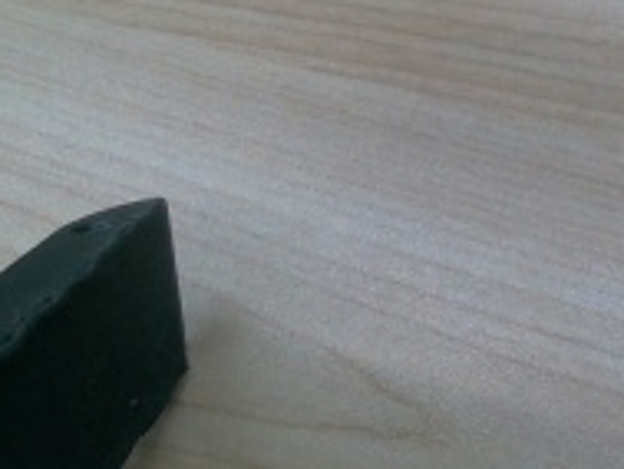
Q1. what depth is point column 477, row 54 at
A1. 11.6 centimetres

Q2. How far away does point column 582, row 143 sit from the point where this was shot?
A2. 10.6 centimetres

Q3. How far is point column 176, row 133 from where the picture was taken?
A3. 11.9 centimetres

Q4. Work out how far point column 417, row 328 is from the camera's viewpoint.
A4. 10.0 centimetres

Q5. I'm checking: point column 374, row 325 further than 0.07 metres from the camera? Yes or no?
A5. Yes

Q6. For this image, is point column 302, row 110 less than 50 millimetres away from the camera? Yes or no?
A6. No

